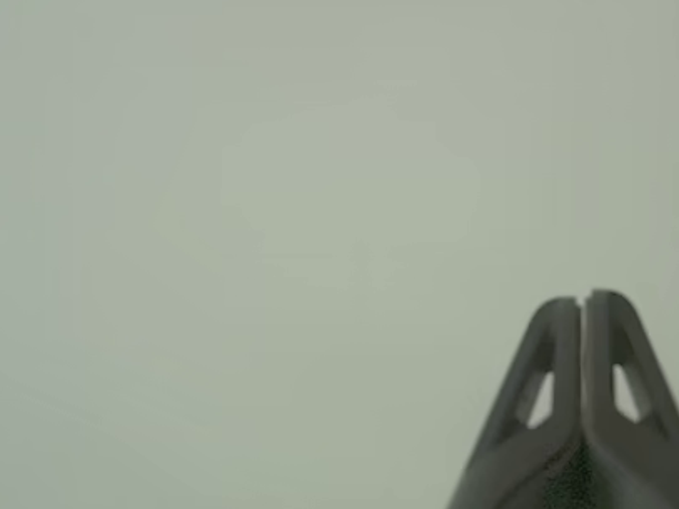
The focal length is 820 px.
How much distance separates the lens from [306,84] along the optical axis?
0.579 metres

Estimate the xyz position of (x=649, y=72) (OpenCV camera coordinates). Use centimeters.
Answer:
(20.9, -12.5, 53.7)

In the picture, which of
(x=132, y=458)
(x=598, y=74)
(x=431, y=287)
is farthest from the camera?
(x=132, y=458)

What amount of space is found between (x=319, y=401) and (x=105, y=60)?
0.315 m

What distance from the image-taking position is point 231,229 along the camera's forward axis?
0.647 metres

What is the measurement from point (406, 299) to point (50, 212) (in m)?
0.262

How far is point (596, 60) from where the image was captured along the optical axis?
538 millimetres

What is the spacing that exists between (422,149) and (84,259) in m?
0.270

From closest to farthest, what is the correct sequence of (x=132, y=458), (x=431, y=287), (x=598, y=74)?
(x=598, y=74), (x=431, y=287), (x=132, y=458)

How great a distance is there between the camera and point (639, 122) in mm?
557

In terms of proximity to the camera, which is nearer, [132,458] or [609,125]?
[609,125]

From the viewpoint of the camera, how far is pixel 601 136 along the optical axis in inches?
22.32

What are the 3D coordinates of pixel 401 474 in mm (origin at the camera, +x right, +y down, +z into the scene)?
(57, 204, 767)

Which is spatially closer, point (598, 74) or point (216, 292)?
point (598, 74)

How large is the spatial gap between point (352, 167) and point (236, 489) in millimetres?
351

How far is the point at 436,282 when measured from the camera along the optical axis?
0.651 m

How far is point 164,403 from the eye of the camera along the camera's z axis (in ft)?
2.446

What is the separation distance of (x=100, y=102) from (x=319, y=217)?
0.161 m

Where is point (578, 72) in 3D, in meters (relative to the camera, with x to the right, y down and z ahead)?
(0.160, -0.124, 0.545)

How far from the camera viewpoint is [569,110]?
0.561 m

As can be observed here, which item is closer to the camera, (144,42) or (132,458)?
(144,42)

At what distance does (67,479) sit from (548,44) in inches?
22.57

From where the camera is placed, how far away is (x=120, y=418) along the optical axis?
759 millimetres
